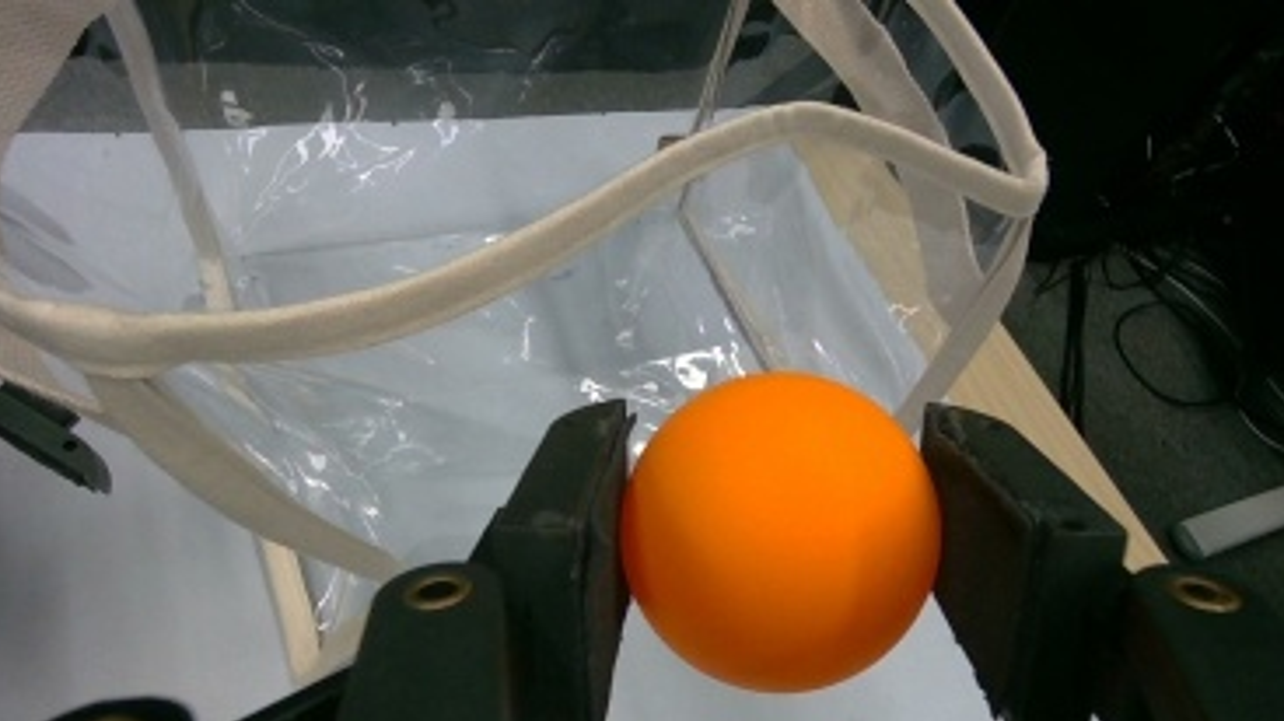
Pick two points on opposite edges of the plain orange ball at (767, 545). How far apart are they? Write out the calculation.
Real size ~ 3.8 cm
Opposite edges: (669, 644), (891, 422)
Size in the image = sqrt((891 - 669)**2 + (644 - 422)**2) = 314 px
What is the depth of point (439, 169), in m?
0.399
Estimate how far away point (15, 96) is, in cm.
19.0
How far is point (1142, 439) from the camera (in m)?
1.406
